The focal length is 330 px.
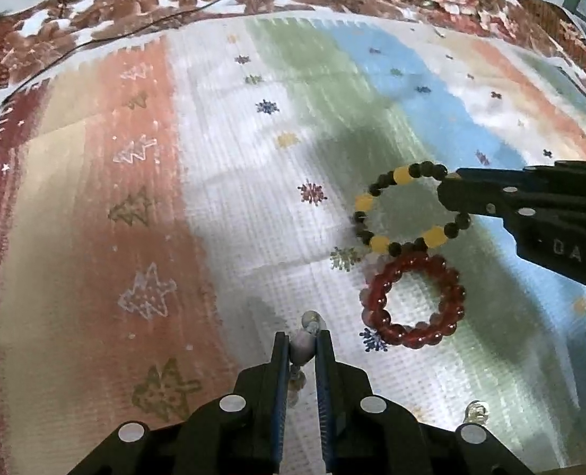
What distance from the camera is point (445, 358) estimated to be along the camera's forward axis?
18.3 centimetres

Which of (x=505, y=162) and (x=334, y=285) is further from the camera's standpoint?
(x=505, y=162)

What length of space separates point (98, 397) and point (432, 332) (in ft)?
0.696

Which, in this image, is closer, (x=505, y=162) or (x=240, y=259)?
(x=240, y=259)

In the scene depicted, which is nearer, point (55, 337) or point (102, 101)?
point (55, 337)

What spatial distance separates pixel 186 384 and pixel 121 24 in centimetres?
57.5

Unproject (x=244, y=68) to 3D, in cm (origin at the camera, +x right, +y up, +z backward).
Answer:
(-5.7, 19.8, -34.1)

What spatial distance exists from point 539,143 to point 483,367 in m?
0.329

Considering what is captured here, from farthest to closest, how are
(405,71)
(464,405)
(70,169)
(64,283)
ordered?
(405,71)
(70,169)
(64,283)
(464,405)

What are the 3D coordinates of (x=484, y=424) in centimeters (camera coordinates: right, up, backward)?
(12.4, -11.9, -15.8)

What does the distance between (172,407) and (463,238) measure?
0.240m

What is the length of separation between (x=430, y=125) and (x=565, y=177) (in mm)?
206

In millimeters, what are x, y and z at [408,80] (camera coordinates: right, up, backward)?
(143, 201, -360)

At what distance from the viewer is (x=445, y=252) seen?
0.228 meters

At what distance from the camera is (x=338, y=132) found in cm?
28.8

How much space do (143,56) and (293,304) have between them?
15.18 inches

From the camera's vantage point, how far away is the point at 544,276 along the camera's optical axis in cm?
22.2

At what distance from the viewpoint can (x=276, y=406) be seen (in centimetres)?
7.8

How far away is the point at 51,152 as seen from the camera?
0.844 ft

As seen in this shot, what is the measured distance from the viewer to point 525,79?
46.2cm

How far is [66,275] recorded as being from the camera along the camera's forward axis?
0.193m

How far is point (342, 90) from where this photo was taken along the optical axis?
12.97 inches

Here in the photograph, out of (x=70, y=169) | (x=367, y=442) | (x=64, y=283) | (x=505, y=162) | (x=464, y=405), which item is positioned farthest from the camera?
(x=505, y=162)
